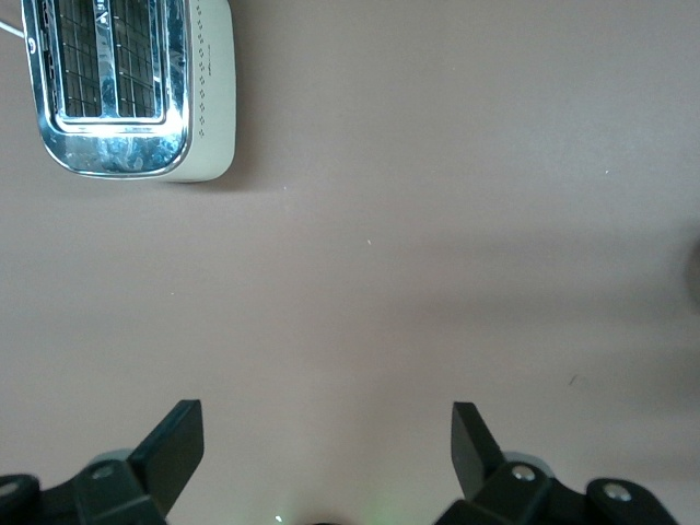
What's the as-the-crow-flies distance from the point at (570, 267) to the point at (330, 289)? Measure in m. Answer in JSON.
Answer: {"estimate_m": 0.346}
Which one is less deep in the scene, the point at (570, 267) or the point at (479, 422)? Answer in JSON.
Answer: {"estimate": "point at (479, 422)"}
Which of these two is further from the camera: the point at (185, 104), the point at (186, 307)? Answer in JSON.
Answer: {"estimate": "point at (186, 307)"}
If I'm looking through this camera, how far away is the point at (681, 41)? Measure in m. Answer in JSON.
Answer: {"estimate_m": 0.552}
Depth of the point at (330, 289) from the viewer? Measure in m. Answer in JSON.
Answer: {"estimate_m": 0.615}
What's the range from the camera to the point at (478, 263)? Measure in m. Answer in JSON.
Answer: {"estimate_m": 0.606}
Estimate, in the real 3D scene, the distance from the point at (681, 41) to the point at (186, 307). Measure in m. Answer in JSON.
Answer: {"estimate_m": 0.767}
